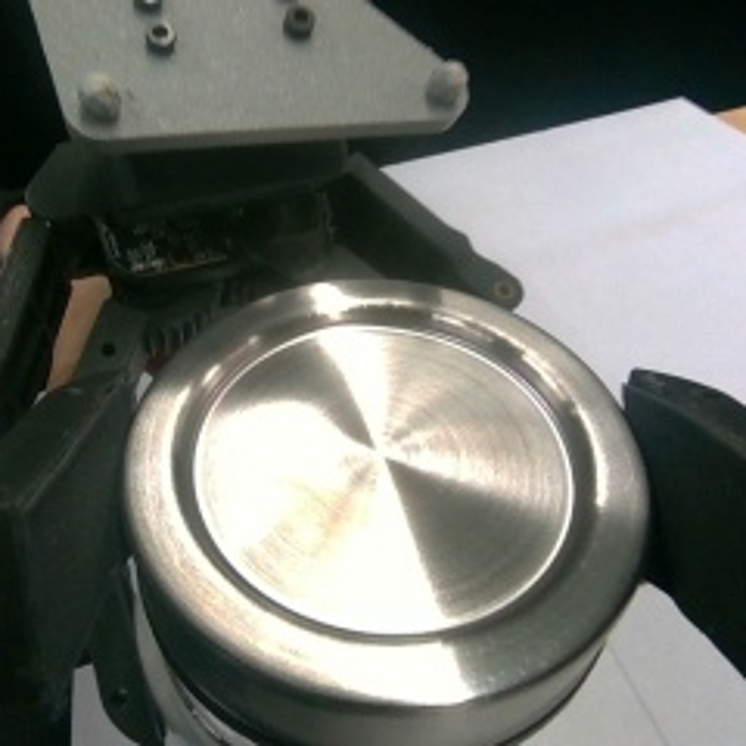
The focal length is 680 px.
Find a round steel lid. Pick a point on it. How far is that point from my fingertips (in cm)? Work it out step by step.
Where the fingertips would meet: pixel (369, 411), depth ≈ 11.2 cm
Round steel lid: pixel (386, 483), depth ≈ 8.1 cm
Forward = object depth - fingertip depth = 8.1 - 11.2 = -3.1 cm
Right of the fingertips ≈ 0.0 cm
Down from the fingertips ≈ 0.7 cm
Distance = √(forward² + right² + down²) = √((-3.1)² + 0.0² + 0.7²) = 3.2 cm
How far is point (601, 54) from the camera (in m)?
0.84
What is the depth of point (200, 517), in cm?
7.8
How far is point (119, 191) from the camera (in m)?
0.12
